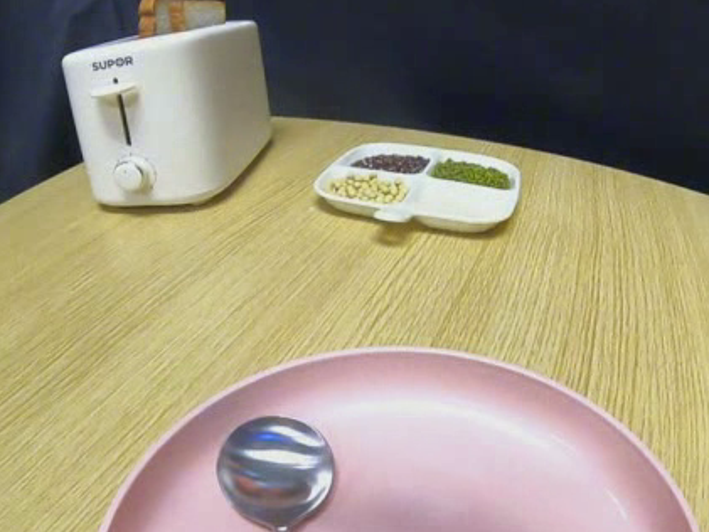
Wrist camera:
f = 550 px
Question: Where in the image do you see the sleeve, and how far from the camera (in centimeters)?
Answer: There isn't a sleeve in this view.

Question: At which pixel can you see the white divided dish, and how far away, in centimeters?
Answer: (420, 186), 45.6 cm

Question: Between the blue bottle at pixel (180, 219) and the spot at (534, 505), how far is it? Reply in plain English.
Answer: I can't spot any blue bottle.

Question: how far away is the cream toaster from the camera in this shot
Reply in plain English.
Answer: The camera is 39.1 cm from the cream toaster.

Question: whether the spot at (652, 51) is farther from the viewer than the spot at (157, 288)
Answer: yes

